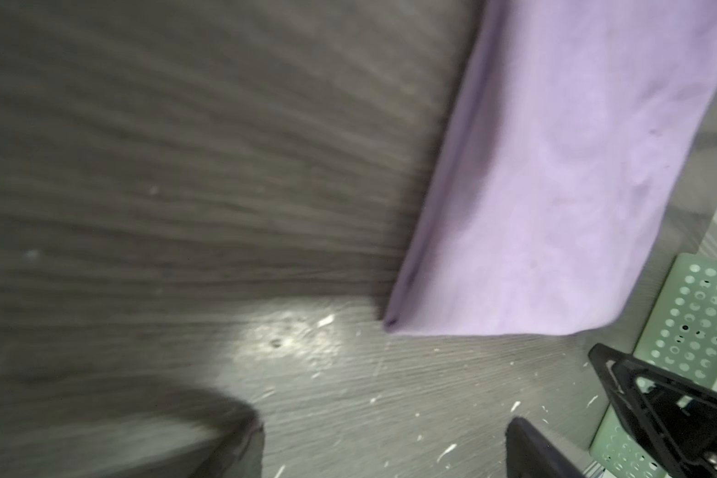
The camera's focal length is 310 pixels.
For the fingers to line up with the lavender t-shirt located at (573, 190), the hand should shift 7.6 centimeters right.
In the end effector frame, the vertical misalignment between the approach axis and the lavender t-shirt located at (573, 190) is 5.8 centimeters up.
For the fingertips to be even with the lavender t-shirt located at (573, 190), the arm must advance 5.6 centimeters.
